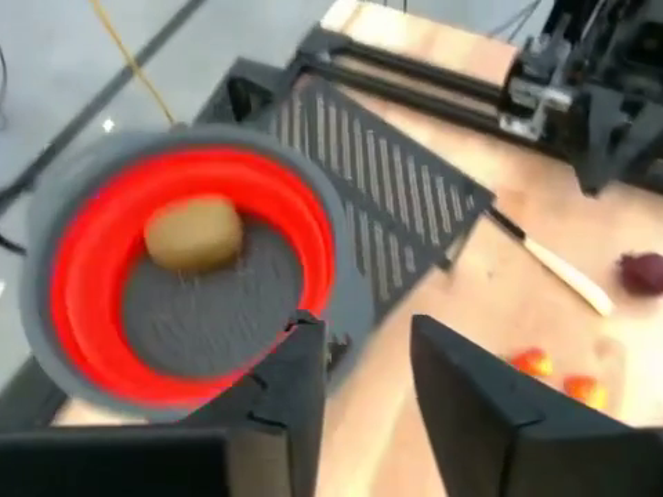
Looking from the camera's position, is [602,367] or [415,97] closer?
[602,367]

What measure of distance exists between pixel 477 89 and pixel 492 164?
0.113m

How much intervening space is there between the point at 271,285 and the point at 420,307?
0.202 meters

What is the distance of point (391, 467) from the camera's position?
406mm

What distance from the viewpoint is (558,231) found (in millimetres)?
517

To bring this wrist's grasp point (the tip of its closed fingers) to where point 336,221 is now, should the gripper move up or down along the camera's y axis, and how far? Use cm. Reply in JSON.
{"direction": "up", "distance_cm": 3.7}

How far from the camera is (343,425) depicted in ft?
1.390

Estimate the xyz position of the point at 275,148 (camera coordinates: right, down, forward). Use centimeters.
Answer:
(-3.9, -6.9, 30.8)

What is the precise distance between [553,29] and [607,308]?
1.220ft

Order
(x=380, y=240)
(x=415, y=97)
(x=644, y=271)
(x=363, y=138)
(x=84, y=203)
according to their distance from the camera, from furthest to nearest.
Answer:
(x=415, y=97) → (x=644, y=271) → (x=363, y=138) → (x=380, y=240) → (x=84, y=203)

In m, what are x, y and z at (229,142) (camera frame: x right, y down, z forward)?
(-0.072, -0.075, 0.317)

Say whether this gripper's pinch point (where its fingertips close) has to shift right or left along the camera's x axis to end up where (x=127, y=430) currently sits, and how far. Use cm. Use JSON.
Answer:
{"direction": "left", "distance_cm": 2.5}

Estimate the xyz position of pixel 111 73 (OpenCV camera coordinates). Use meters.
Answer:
(-0.923, -0.732, 1.850)

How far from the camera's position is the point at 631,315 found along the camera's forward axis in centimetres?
47.0

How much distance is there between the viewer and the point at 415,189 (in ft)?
1.262

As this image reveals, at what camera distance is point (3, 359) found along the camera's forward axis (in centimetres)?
129.9

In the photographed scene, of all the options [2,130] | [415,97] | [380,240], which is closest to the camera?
[380,240]

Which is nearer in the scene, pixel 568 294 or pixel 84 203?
pixel 84 203

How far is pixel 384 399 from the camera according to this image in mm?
434

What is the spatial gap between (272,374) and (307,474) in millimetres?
19

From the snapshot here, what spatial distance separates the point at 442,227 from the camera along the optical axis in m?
0.369

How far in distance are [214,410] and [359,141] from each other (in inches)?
14.55

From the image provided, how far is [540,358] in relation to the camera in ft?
1.410

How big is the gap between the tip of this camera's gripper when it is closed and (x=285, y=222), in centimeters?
22.5

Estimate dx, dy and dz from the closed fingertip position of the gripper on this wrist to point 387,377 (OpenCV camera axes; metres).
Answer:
(0.047, 0.108, 0.334)

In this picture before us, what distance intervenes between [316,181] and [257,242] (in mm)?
79

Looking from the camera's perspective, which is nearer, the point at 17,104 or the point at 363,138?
the point at 363,138
